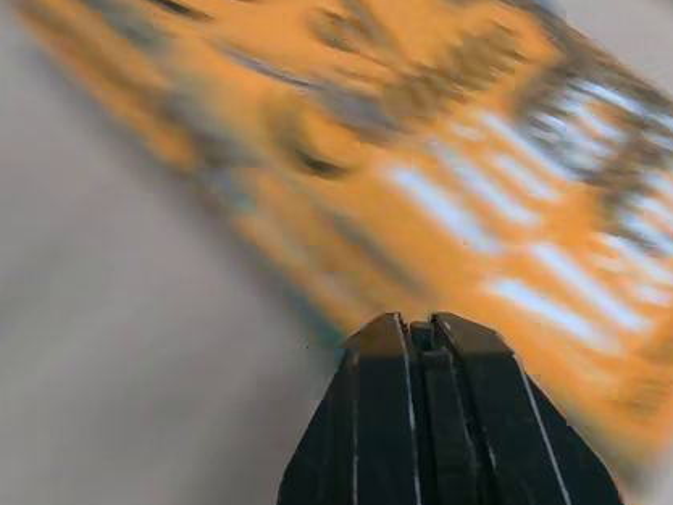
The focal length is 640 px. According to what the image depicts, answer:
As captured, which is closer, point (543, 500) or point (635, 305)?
point (543, 500)

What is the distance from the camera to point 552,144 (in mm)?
176

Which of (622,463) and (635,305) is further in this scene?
(635,305)

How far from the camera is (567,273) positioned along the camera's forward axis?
15.2 centimetres

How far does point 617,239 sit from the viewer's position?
165 millimetres

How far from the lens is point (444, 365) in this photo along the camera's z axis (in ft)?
0.244

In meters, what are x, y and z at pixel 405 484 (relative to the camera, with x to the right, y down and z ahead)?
(0.007, 0.022, 0.060)

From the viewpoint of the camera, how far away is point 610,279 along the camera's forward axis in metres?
0.156

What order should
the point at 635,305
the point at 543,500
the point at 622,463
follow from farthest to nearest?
the point at 635,305
the point at 622,463
the point at 543,500

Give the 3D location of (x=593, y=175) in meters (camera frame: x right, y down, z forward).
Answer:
(0.070, -0.021, 0.173)

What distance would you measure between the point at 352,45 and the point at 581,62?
0.077 meters

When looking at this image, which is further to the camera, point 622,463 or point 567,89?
point 567,89

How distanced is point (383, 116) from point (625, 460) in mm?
98

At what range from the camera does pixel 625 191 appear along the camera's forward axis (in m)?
0.177

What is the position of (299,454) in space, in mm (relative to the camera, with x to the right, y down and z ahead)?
(-4, 21, 65)

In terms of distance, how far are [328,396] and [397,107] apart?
0.368 ft

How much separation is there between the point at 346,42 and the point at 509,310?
9.1 centimetres

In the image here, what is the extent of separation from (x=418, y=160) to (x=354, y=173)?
19 mm

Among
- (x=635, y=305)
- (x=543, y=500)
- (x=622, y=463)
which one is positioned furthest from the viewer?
(x=635, y=305)

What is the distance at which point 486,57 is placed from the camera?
7.49 inches

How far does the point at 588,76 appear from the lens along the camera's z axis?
199 millimetres

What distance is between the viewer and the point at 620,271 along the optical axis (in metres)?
0.158

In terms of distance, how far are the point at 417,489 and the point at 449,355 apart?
0.067 ft
